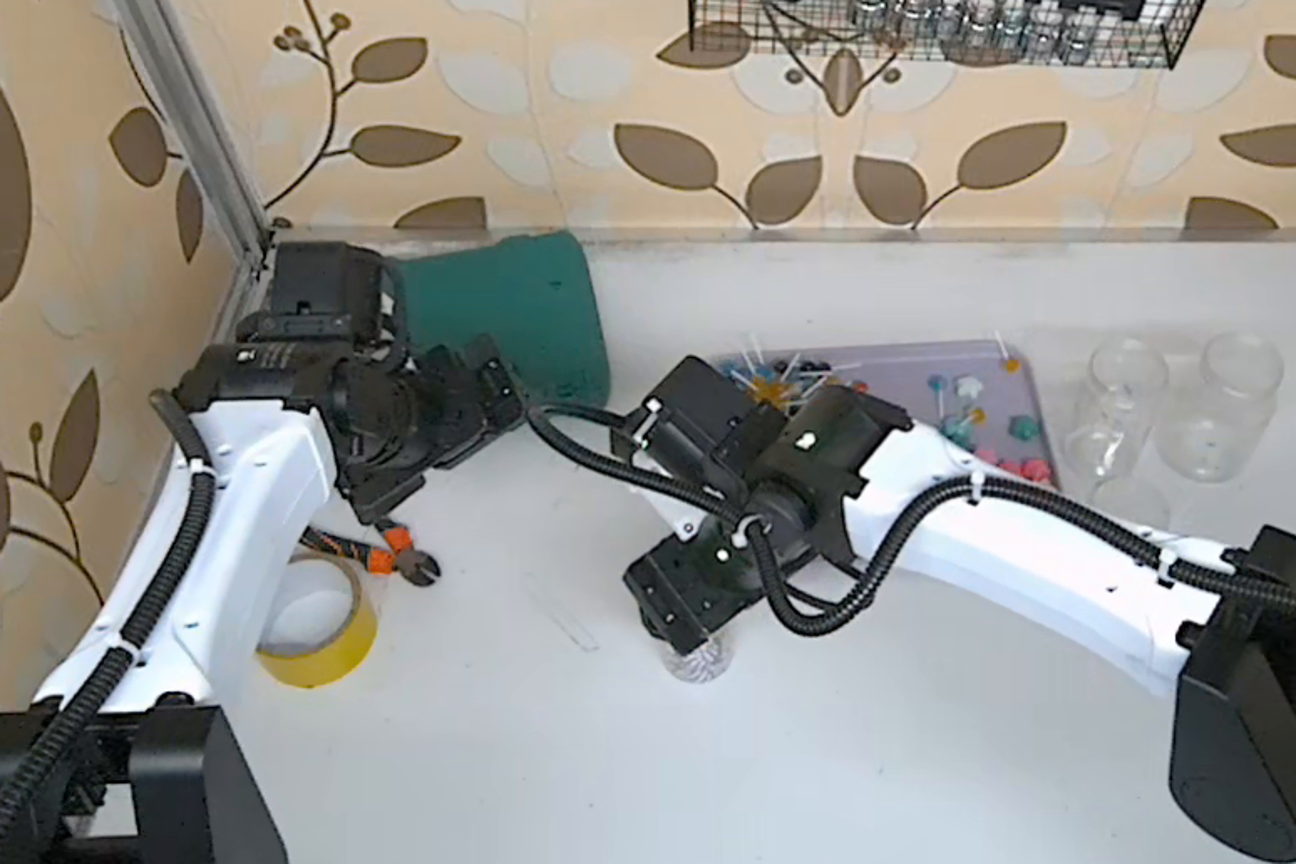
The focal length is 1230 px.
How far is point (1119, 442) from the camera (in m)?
1.011
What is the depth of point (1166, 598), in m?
0.533
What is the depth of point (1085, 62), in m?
0.905
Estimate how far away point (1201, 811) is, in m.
0.566
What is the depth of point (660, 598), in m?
0.779
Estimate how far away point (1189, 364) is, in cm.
98.1
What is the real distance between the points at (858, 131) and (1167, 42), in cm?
32.5
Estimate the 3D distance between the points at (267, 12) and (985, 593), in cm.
83.1
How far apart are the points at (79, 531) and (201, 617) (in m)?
0.591
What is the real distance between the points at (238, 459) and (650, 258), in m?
0.688
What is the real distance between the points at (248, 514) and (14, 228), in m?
0.536
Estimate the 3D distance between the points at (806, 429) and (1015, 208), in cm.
66.4
